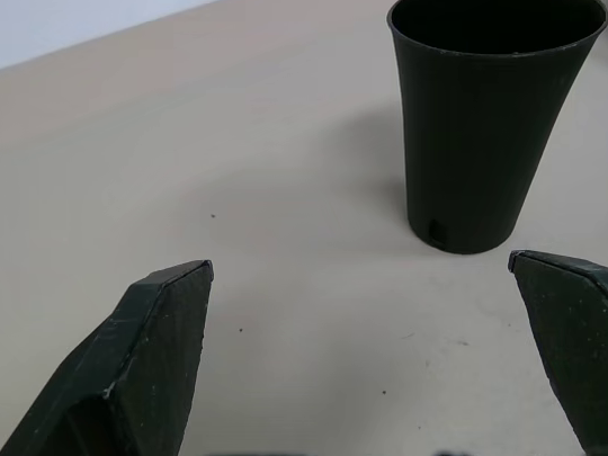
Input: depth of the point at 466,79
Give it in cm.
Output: About 15.8 cm
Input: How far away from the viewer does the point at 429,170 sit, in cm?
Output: About 20.1 cm
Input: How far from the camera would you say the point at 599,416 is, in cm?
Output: About 7.2 cm
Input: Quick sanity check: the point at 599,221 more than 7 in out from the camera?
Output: Yes
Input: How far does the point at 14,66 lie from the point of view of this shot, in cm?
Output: About 42.1 cm
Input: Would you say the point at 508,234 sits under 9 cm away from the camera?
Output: No
